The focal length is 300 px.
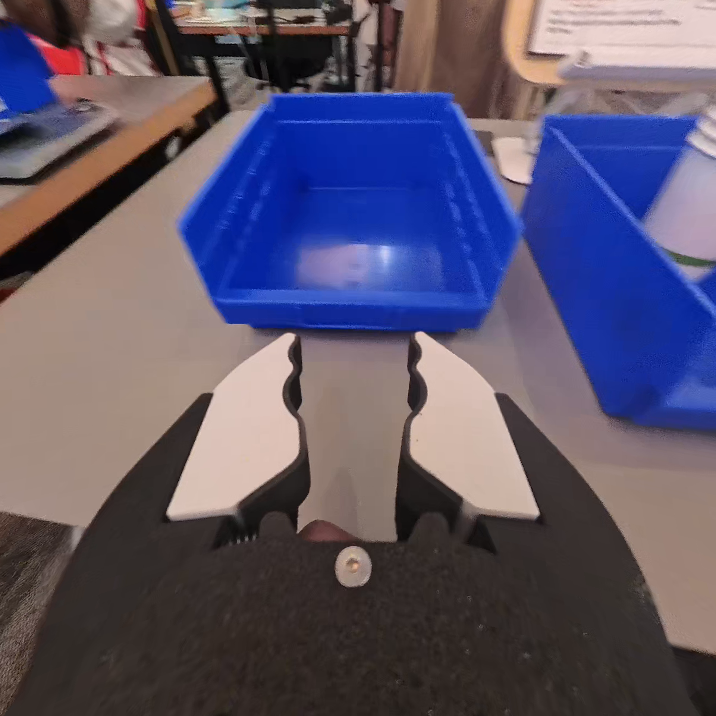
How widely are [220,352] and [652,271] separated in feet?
0.992

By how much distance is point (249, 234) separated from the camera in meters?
0.274

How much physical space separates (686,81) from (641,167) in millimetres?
94

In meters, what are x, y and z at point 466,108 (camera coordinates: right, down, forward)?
(0.526, -1.206, 1.453)

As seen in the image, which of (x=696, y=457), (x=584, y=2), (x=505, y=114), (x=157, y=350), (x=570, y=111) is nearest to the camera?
(x=696, y=457)

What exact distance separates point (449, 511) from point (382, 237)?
1.106 feet

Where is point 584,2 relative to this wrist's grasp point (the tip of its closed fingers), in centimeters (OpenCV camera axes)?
(22.7, -34.4, 15.5)

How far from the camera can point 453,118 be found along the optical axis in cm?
31.7

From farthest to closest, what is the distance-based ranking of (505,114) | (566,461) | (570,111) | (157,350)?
(505,114), (570,111), (157,350), (566,461)

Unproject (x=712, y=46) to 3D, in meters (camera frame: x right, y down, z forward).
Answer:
(0.353, -0.311, 0.299)

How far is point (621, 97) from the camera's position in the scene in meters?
0.691

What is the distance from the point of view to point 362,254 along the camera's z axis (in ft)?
1.094

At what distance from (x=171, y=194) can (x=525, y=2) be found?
1.527ft

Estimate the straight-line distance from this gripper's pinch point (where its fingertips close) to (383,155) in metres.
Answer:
0.351

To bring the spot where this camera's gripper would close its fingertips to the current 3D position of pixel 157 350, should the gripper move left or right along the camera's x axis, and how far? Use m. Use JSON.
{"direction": "left", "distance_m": 0.172}

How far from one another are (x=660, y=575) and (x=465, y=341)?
0.180m

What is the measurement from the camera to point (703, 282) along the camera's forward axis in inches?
11.83

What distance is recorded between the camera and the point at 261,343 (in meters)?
0.263

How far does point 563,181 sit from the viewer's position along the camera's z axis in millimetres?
262

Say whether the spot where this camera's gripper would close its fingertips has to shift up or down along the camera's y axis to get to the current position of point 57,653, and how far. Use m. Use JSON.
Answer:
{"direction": "down", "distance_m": 0.052}

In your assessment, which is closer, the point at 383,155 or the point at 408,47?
the point at 383,155

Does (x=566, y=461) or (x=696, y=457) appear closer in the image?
(x=566, y=461)

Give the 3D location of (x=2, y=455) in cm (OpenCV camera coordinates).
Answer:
(-24.5, 6.7, 20.7)

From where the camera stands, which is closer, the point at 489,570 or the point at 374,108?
the point at 489,570

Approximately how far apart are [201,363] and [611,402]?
31.2 centimetres

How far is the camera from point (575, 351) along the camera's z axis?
0.826ft

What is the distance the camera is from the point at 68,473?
7.86 inches
